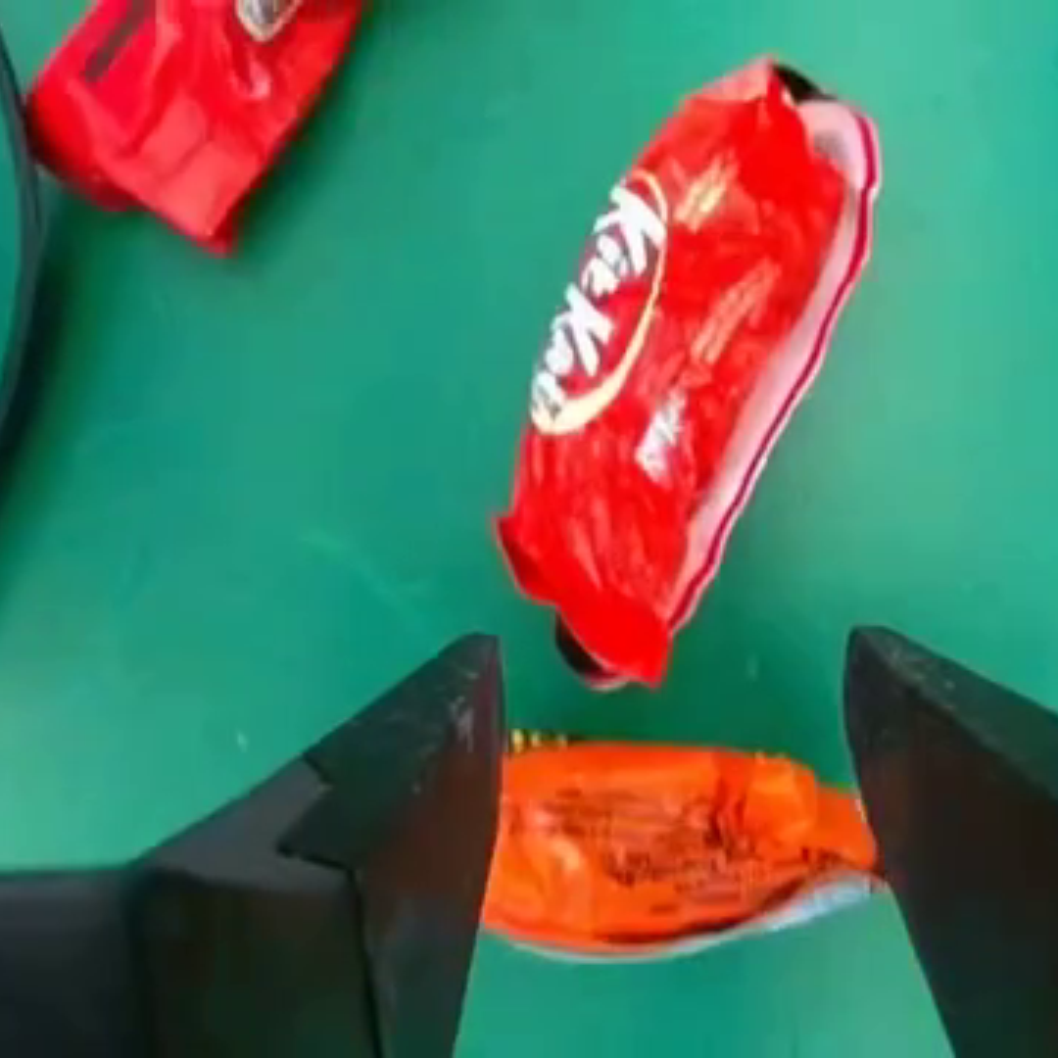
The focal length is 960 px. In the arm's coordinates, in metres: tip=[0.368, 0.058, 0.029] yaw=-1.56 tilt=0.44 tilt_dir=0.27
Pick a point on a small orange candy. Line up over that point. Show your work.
Small orange candy: pixel (668, 853)
Where the gripper would land: (669, 678)
Gap right in the picture ≈ 0.000 m
Gap up in the picture ≈ -0.021 m
Picture right, in the arm's axes = (cos(yaw), sin(yaw)) = (cos(-1.56), sin(-1.56)) = (0.011, -1.000)
Picture up, in the arm's axes = (-sin(yaw), cos(yaw)) = (1.000, 0.011)
Move = gap right · picture right + gap up · picture up = 0.000 · (0.011, -1.000) + (-0.021) · (1.000, 0.011) = (-0.021, 0.000) m
Goal = tip + move = (0.368, 0.058) + (-0.021, 0.000) = (0.347, 0.058) m
Length of the move = √((-0.021)² + 0.000²) = 0.021 m
Lined up before moving (within 0.02 m)? 0.021 ≥ 0.02, so no
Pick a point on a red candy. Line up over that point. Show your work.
Red candy: pixel (683, 324)
Where the gripper would land: (669, 678)
Gap right in the picture ≈ 0.002 m
Gap up in the picture ≈ 0.045 m
Picture right, in the arm's axes = (cos(yaw), sin(yaw)) = (cos(-1.56), sin(-1.56)) = (0.011, -1.000)
Picture up, in the arm's axes = (-sin(yaw), cos(yaw)) = (1.000, 0.011)
Move = gap right · picture right + gap up · picture up = 0.002 · (0.011, -1.000) + 0.045 · (1.000, 0.011) = (0.045, -0.002) m
Goal = tip + move = (0.368, 0.058) + (0.045, -0.002) = (0.413, 0.056) m
Length of the move = √(0.045² + (-0.002)²) = 0.045 m
Lined up before moving (within 0.02 m)? 0.045 ≥ 0.02, so no
